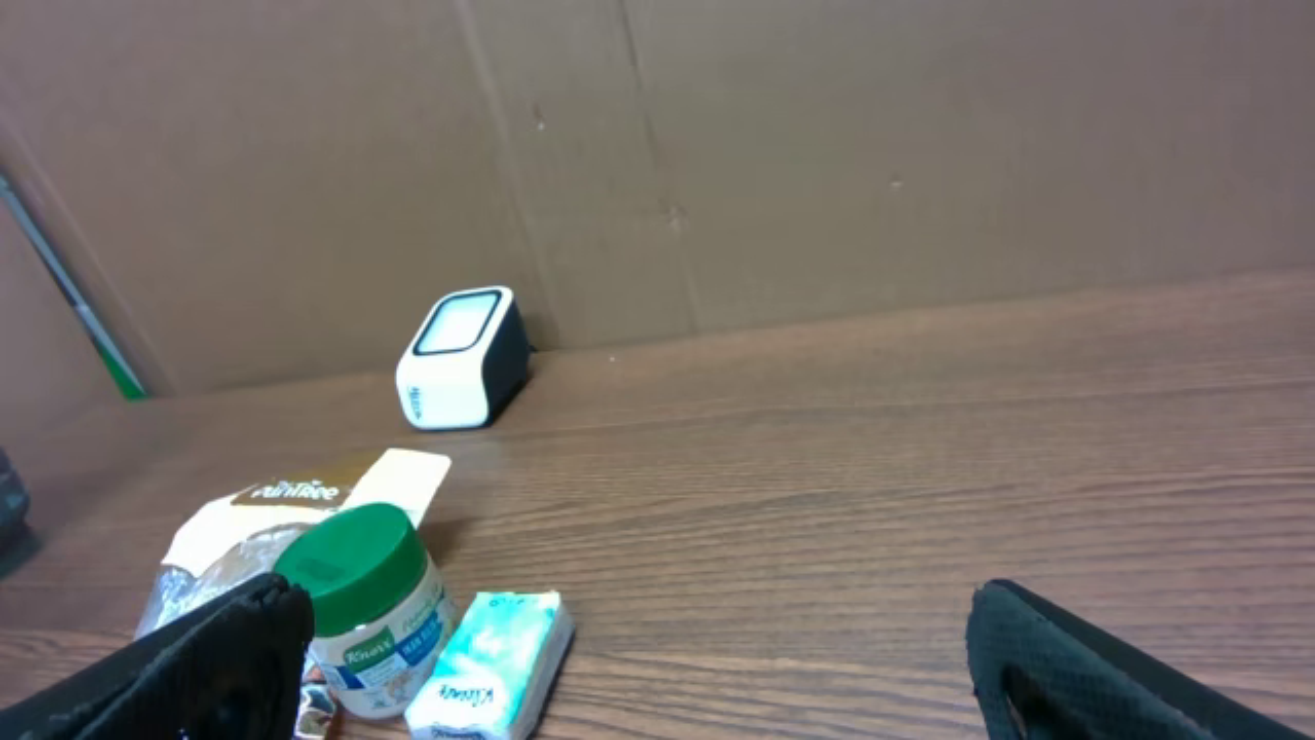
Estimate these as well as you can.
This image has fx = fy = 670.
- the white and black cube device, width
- Roughly 120 millimetres.
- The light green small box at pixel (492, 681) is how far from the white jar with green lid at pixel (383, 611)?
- Best guess: 58 millimetres.
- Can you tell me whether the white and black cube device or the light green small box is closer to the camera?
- I'd say the light green small box.
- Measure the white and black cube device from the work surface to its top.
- I'd say 86 millimetres.
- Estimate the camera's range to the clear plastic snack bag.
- It's roughly 366 millimetres from the lens.
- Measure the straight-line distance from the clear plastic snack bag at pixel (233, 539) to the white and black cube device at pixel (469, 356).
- ~241 millimetres
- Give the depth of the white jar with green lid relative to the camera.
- The camera is 298 millimetres from the white jar with green lid.
